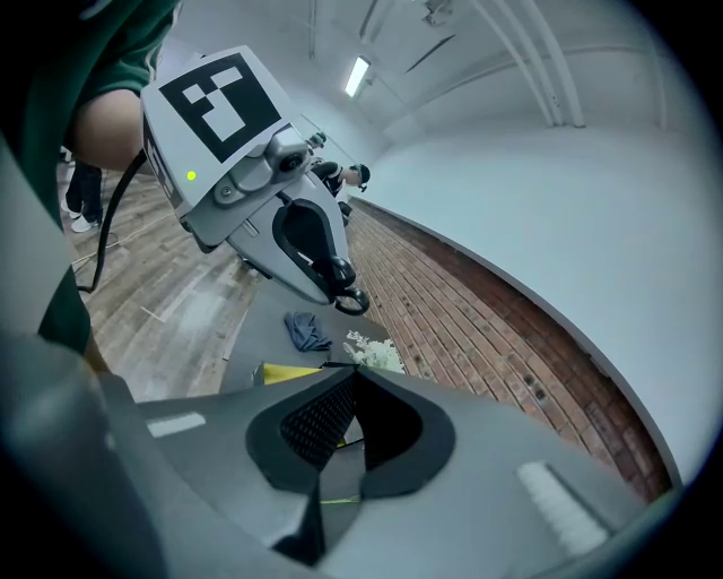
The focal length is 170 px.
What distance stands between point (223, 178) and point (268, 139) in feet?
0.116

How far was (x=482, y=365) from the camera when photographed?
60.2 cm

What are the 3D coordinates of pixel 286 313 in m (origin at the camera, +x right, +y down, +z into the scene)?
(-0.246, 0.099, 0.547)

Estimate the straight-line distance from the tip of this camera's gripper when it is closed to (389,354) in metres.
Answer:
0.437

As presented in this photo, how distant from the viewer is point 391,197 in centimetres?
188.9

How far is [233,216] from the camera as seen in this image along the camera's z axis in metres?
0.093

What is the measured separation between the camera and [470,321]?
29.32 inches

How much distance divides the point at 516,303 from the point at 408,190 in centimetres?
151.4

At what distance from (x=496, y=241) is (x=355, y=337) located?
794 mm

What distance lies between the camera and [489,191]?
2.751 ft

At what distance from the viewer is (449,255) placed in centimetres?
103.9

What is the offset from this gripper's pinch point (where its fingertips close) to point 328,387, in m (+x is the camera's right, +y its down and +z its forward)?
(-0.009, -0.001, -0.028)

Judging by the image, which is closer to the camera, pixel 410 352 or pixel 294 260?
pixel 294 260

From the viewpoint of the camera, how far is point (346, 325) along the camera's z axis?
2.554 ft

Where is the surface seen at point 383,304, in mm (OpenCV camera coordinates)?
(179, 152, 1270)

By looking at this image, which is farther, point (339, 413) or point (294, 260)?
point (294, 260)

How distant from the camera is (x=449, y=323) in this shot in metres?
0.826

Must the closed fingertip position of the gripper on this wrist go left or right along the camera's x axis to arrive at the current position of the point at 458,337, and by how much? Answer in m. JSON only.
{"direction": "right", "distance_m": 0.489}

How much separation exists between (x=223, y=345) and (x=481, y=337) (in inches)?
58.74

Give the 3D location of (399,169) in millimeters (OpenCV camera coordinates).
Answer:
(585, -1696, 2214)

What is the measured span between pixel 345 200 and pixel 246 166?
3.982 meters

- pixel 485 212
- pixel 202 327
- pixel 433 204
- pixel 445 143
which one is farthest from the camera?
pixel 445 143

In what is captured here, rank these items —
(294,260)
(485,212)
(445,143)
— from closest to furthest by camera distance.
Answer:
(294,260), (485,212), (445,143)

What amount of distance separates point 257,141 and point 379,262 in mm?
1565

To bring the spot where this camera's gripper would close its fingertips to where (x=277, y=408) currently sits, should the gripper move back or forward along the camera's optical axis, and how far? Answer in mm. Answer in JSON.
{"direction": "back", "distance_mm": 54}

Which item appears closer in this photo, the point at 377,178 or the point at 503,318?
the point at 503,318

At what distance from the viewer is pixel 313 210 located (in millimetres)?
138
